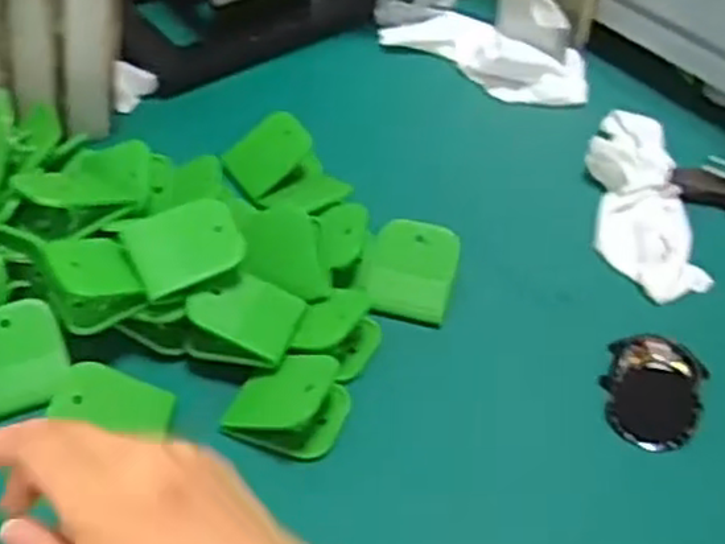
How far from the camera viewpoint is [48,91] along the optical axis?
56.4cm

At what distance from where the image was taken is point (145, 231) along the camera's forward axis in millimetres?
465

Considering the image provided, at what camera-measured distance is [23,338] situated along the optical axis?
47.1 centimetres

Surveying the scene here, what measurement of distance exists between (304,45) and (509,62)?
0.165 meters

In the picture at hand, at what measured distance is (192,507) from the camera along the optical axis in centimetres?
32.7

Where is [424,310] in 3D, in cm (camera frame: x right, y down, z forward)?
(3.4, 2.2, 49.3)

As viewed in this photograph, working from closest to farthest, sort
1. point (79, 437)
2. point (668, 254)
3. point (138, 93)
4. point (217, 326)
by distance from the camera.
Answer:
point (79, 437), point (217, 326), point (668, 254), point (138, 93)

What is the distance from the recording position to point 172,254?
0.459 m

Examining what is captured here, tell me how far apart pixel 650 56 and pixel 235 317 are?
400 mm

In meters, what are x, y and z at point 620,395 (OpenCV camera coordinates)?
(0.132, 0.063, 0.452)

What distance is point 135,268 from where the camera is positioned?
0.456 metres

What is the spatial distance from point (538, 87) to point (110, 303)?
1.129ft

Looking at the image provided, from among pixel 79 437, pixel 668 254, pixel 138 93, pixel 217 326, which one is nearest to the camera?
pixel 79 437

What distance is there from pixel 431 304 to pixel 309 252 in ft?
0.239

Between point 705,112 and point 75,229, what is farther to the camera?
point 705,112

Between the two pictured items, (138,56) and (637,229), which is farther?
(138,56)

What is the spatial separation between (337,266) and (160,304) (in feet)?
0.328

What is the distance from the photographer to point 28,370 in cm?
46.8

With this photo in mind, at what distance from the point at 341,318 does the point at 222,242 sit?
74 mm

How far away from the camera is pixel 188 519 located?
0.325 metres

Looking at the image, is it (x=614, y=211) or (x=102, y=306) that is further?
(x=614, y=211)

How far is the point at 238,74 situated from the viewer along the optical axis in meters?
0.684

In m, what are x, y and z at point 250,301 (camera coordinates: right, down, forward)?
(-0.059, 0.016, 0.469)
